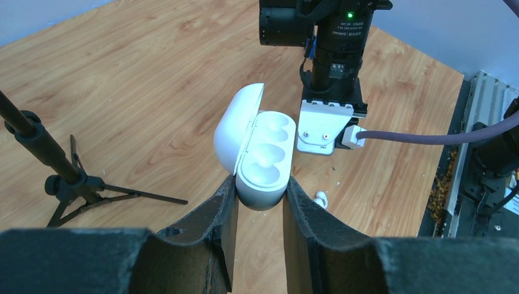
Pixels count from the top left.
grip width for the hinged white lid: 14 mm
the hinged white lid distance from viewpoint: 115 mm
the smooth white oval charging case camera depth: 128 mm
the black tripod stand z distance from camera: 264 mm
